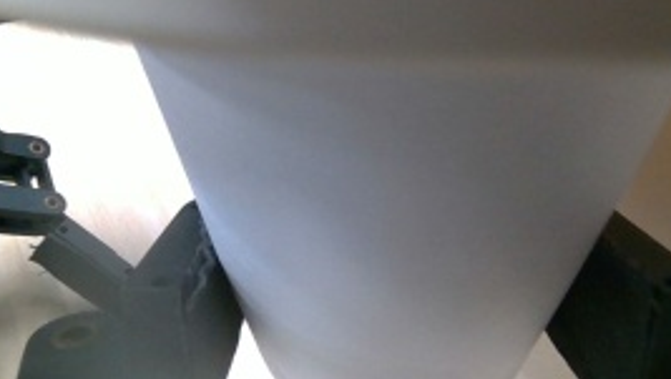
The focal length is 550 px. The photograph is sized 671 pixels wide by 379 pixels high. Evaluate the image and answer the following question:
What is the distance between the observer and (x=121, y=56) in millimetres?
388

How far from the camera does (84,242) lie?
0.20 meters

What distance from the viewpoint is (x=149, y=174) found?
28.6 centimetres

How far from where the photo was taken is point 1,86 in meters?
0.35

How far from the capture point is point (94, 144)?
1.001 feet

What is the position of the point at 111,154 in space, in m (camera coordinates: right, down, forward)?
(-0.121, -0.019, 0.298)

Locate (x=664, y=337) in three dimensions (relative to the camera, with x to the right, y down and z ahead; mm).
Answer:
(42, 19, 69)

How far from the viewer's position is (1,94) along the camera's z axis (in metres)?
0.34

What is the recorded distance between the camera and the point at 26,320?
0.21 metres

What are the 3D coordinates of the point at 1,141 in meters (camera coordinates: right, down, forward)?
(-0.118, -0.017, 0.193)

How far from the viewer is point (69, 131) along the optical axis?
12.33 inches

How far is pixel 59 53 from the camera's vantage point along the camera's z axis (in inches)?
15.25
